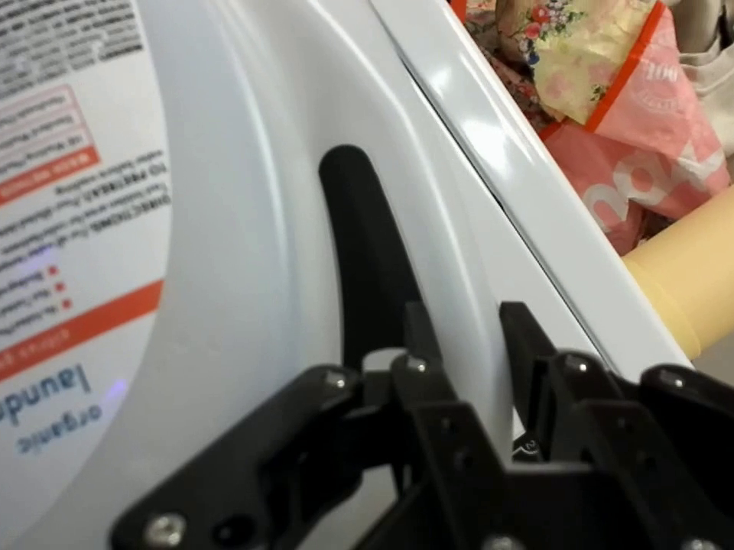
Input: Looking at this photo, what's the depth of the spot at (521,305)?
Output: roughly 0.162 metres
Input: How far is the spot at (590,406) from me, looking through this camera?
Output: roughly 0.104 metres
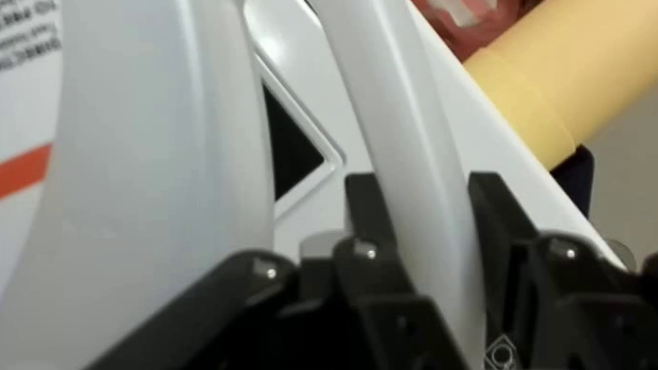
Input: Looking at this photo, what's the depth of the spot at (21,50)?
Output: roughly 0.156 metres
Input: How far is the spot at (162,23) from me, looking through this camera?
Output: roughly 0.157 metres
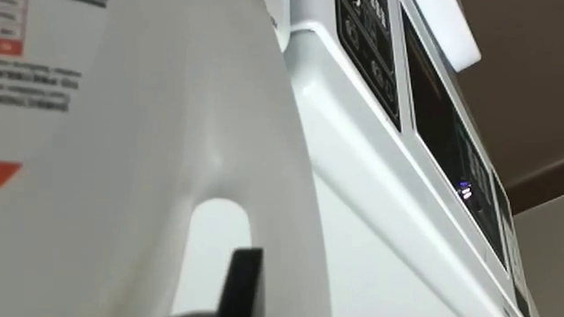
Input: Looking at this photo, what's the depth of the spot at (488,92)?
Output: roughly 2.281 metres
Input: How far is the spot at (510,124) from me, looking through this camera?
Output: roughly 2.444 metres
